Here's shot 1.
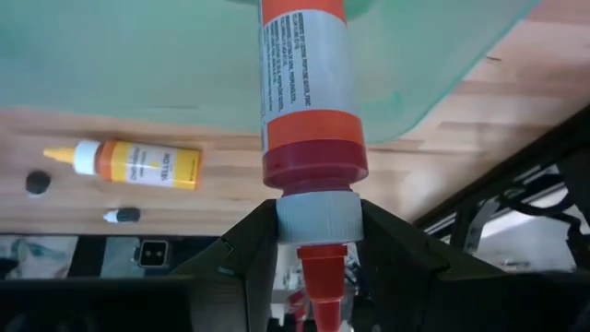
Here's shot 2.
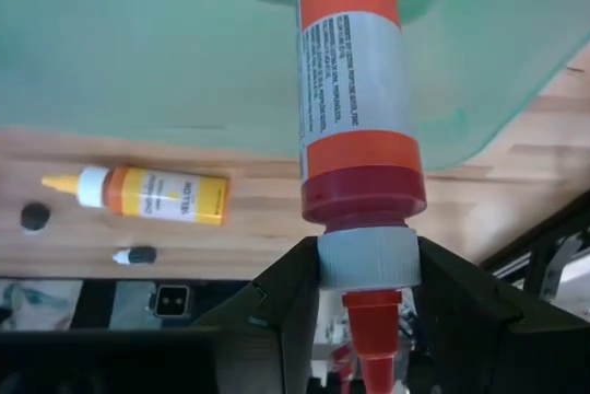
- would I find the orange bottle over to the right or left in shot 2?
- Left.
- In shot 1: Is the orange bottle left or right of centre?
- Left.
